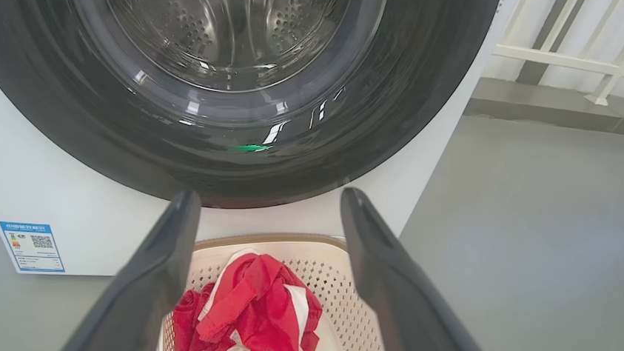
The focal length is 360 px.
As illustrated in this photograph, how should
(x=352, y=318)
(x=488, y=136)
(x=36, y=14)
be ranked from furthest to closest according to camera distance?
(x=488, y=136)
(x=352, y=318)
(x=36, y=14)

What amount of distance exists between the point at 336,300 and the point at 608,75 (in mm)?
1626

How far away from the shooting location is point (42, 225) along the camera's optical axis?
452 mm

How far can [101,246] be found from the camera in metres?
0.493

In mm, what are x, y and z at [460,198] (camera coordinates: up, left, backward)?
(-53, -355, -921)

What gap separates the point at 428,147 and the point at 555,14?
1352 mm

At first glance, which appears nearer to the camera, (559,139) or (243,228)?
(243,228)

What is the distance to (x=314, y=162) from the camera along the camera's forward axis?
0.410 metres

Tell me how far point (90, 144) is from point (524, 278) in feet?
2.571

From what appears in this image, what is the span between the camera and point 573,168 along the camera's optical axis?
1145 millimetres

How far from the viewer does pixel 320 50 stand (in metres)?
0.397

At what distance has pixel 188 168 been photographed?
38.7 cm

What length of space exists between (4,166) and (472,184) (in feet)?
3.210

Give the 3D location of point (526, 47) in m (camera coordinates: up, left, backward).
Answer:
(0.513, -0.861, -1.487)

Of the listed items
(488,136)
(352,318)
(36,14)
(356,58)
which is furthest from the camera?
(488,136)

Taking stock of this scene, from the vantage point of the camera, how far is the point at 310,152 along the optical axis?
404 mm

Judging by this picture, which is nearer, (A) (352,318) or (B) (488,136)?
(A) (352,318)

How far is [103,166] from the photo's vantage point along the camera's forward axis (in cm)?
36.8

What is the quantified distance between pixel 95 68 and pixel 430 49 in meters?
0.328

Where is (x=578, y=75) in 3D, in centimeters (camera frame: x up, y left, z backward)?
(41.5, -109.7, -154.8)

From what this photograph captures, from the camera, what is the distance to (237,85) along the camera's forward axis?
412 millimetres

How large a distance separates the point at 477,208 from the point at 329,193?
1.772 feet

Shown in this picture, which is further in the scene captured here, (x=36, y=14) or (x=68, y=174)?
(x=68, y=174)
